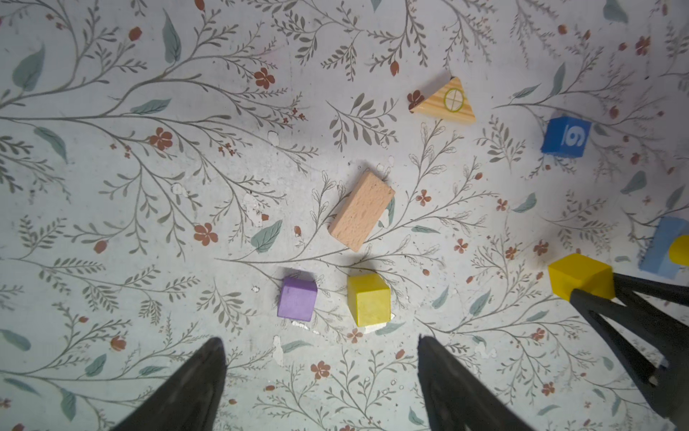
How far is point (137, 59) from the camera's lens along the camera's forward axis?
0.580 ft

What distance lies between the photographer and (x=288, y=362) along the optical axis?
0.234 m

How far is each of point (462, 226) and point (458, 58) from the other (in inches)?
5.57

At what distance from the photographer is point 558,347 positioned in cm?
28.0

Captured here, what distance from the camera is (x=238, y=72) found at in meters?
0.187

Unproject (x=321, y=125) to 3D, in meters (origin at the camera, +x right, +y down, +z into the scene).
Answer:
(-0.003, -0.069, 0.203)

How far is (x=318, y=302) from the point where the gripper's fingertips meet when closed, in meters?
0.137

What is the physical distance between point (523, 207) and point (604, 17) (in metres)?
0.172

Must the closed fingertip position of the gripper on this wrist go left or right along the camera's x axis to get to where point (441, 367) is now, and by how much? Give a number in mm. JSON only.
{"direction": "right", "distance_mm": 38}

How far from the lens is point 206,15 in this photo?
17.9 cm

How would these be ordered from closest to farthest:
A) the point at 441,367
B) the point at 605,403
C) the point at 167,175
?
the point at 441,367 → the point at 167,175 → the point at 605,403

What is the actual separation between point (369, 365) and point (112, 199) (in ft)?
0.881

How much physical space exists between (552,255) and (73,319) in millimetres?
455

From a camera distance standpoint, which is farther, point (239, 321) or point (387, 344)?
point (387, 344)

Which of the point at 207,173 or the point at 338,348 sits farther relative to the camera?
the point at 338,348

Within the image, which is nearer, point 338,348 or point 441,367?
point 441,367

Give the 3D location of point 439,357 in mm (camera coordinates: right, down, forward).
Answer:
(38, 44, 80)

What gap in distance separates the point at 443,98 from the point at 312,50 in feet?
0.368

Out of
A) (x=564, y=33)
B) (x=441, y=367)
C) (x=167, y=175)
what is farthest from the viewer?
(x=564, y=33)

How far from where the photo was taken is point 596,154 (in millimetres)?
245

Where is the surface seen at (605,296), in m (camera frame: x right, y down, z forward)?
(0.240, 0.066, 0.207)

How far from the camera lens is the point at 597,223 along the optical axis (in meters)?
0.259

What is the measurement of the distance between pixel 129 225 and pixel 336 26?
0.727 ft

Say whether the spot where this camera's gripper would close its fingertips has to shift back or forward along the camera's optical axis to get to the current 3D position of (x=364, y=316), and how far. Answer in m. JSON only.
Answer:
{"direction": "forward", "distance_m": 0.110}

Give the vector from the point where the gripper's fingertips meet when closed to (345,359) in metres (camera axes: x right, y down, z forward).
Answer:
(0.021, 0.086, 0.148)

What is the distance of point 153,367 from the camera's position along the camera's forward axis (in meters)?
0.215

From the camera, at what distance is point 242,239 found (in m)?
0.209
